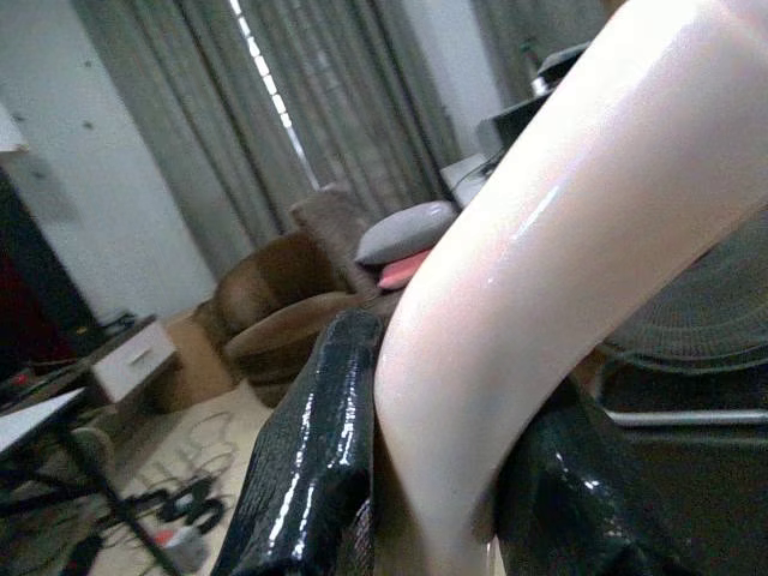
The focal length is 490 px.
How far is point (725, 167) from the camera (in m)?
0.054
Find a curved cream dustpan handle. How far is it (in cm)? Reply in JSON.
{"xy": [639, 167], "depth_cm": 5.4}
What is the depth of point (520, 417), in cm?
6.1
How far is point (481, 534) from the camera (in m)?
0.068
